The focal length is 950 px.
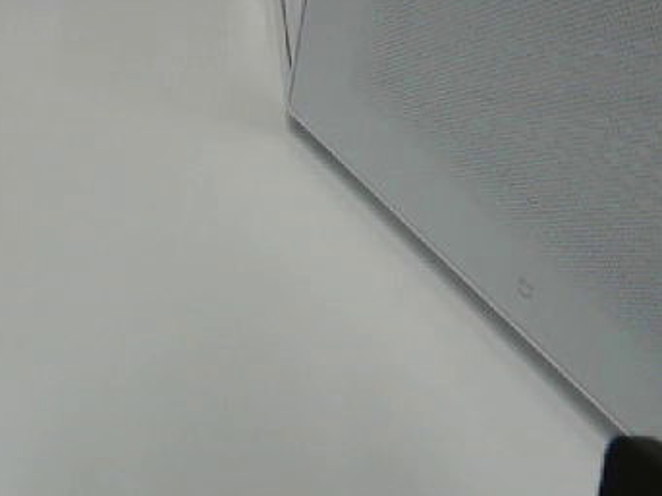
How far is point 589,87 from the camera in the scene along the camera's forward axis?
360mm

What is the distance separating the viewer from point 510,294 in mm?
437

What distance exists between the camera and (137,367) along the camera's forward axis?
0.396 metres

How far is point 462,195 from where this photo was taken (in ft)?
1.440

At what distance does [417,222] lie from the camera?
473mm

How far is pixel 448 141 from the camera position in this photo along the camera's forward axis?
435 millimetres

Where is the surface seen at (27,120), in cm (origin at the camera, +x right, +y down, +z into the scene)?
(-16.3, -6.9, 49.9)

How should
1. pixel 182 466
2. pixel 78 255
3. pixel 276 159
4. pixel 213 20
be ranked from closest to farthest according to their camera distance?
pixel 182 466 < pixel 78 255 < pixel 276 159 < pixel 213 20

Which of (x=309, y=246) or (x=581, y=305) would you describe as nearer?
(x=581, y=305)

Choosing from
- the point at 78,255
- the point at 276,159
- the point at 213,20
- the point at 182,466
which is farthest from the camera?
the point at 213,20

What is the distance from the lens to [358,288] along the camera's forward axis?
0.447 meters

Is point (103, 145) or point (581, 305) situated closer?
point (581, 305)

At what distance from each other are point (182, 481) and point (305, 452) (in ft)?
0.168

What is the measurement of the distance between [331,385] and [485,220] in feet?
0.328

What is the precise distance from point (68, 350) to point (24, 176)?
11.5 cm

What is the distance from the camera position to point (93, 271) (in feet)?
1.411

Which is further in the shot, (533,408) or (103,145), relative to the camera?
(103,145)

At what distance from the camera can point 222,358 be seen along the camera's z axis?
40.7 cm

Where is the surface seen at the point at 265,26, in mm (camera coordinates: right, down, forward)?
(-41, -138, 592)

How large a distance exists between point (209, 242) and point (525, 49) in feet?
0.551

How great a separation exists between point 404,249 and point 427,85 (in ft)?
0.269

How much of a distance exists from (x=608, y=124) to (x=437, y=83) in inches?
3.59

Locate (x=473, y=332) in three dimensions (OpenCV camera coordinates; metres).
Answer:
(0.063, 0.038, 0.438)
